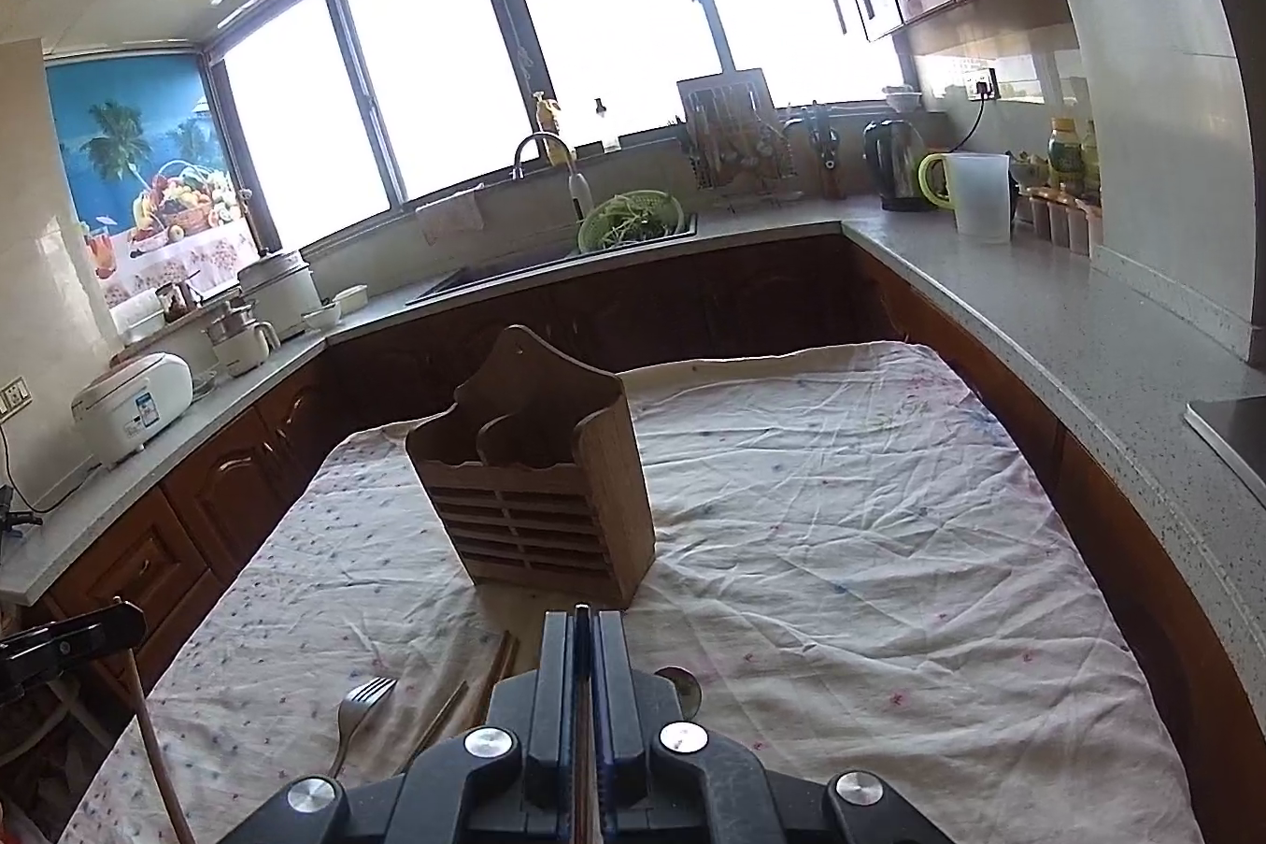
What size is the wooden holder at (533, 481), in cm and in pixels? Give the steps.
Actual span ≈ 18.6 cm
Edges: (497, 339), (555, 590)
Span in the image = sqrt((555 - 497)^2 + (590 - 339)^2) = 258 px
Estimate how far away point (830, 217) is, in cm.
114.6
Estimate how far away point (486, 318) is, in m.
1.43
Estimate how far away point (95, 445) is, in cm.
109.4
